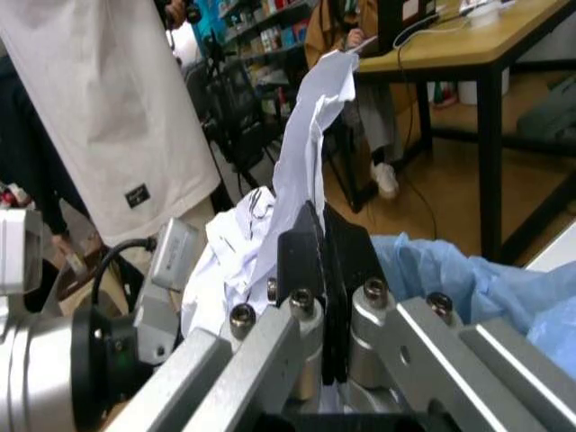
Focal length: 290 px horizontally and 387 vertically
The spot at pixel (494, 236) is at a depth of 110 centimetres.
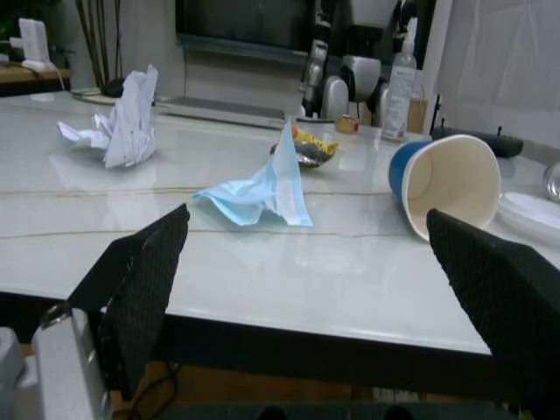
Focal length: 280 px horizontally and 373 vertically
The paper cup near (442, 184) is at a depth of 29 centimetres.
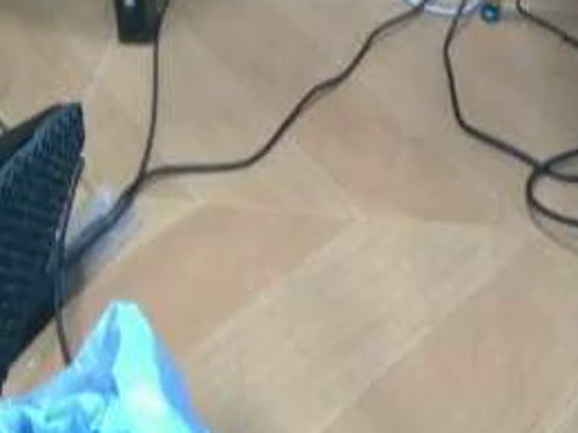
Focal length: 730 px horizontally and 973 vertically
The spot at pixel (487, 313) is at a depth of 77 centimetres.
